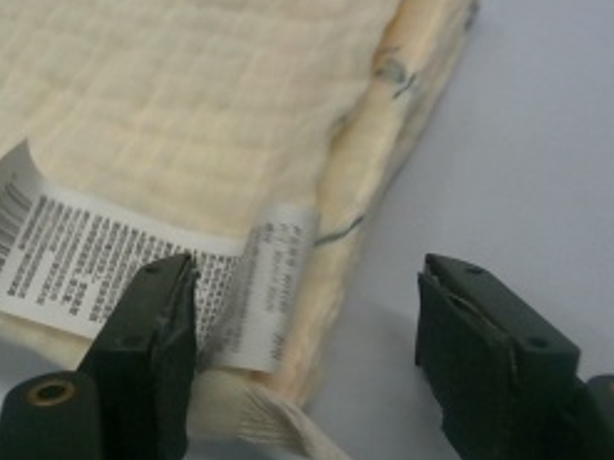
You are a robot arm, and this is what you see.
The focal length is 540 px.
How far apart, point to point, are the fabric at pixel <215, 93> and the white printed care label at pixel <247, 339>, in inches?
Around 3.5 in, point to point.
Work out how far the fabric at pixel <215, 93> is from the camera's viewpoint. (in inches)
6.2 in from the camera.
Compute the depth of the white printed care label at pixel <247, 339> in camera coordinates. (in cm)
The camera is 9.5 cm from the white printed care label at pixel <247, 339>.
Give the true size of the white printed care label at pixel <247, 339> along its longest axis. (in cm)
Estimated 3.2 cm.
